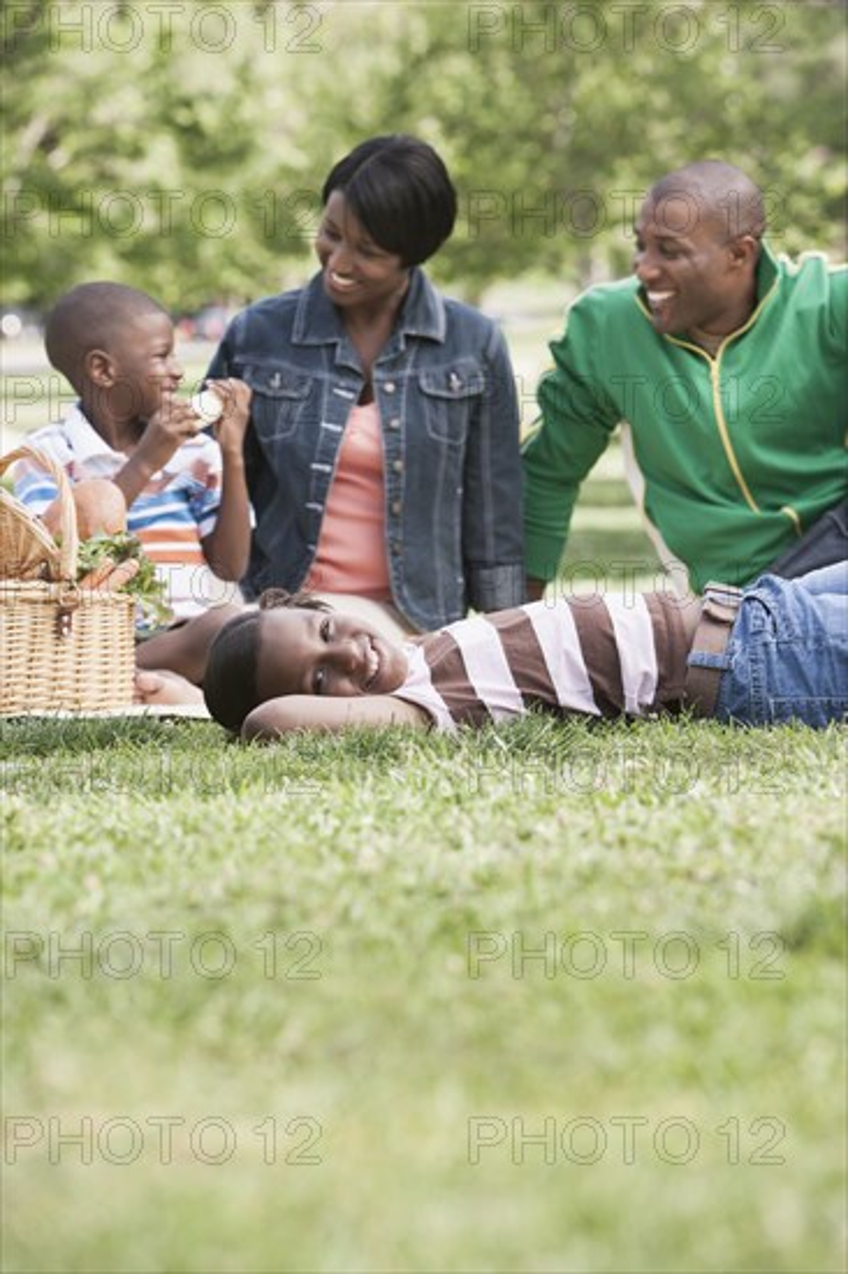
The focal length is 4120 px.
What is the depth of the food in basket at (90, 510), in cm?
1302.5
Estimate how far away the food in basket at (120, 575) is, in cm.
1276.0
